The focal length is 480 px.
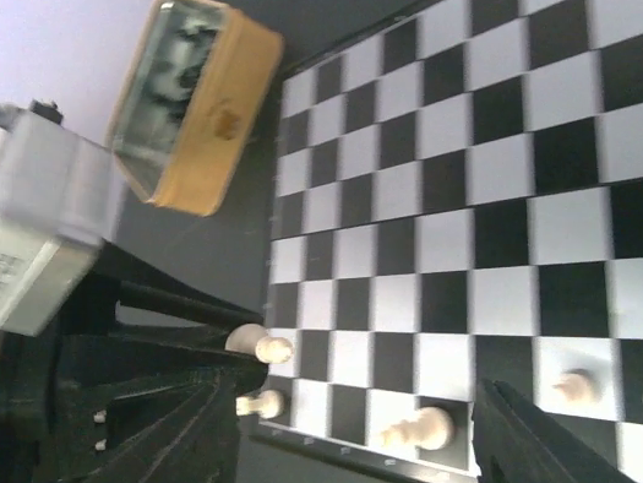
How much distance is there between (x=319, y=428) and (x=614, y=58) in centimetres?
24.8

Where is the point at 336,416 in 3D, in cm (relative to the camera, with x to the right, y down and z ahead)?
(0.9, 10.3, 28.1)

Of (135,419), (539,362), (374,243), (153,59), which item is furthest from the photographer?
(153,59)

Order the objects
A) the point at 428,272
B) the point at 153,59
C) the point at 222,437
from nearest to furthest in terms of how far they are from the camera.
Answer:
the point at 222,437 < the point at 428,272 < the point at 153,59

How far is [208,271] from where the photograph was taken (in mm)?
444

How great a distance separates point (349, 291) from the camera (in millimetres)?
291

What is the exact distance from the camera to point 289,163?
1.174 feet

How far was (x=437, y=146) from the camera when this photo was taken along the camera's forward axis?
0.26m

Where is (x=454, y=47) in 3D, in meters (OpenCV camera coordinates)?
(0.075, -0.109, 0.265)

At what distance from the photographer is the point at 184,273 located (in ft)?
1.56

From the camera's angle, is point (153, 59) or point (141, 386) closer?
point (141, 386)

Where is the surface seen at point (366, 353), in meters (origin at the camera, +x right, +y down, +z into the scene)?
(0.026, 0.064, 0.273)

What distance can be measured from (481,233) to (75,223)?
184mm

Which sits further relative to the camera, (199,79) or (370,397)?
(199,79)

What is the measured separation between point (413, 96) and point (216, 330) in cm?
17.7

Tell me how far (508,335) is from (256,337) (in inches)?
4.47

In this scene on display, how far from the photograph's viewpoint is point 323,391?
0.959 feet

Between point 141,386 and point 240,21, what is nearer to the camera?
point 141,386

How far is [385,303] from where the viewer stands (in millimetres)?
269

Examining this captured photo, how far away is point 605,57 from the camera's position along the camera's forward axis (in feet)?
0.67

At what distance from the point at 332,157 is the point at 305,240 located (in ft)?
0.19

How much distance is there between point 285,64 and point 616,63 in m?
0.27

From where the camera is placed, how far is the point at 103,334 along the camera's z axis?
0.17 metres
